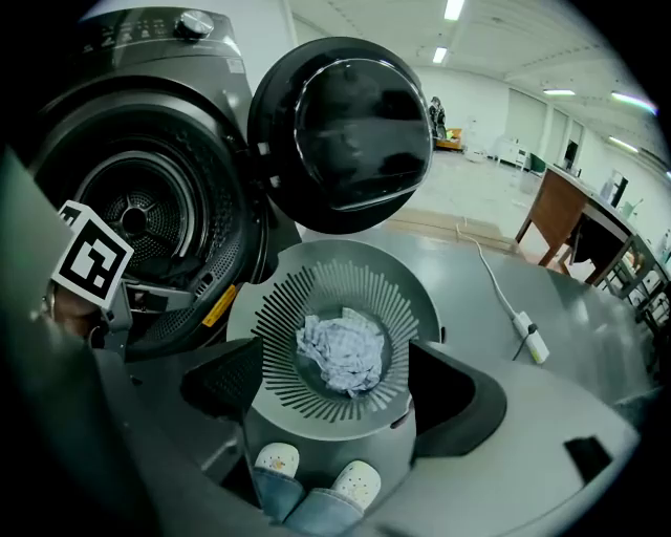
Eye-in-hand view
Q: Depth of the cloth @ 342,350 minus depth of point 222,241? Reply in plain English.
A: Relative to point 222,241, the cloth @ 342,350 is further back by 5.8 cm.
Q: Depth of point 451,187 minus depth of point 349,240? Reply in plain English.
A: Relative to point 349,240, point 451,187 is further back by 141.7 cm.
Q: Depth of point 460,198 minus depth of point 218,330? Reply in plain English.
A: Relative to point 218,330, point 460,198 is further back by 122.8 cm.
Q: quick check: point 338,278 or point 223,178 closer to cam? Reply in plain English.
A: Of point 338,278 and point 223,178, the one in front from the camera's view is point 223,178.
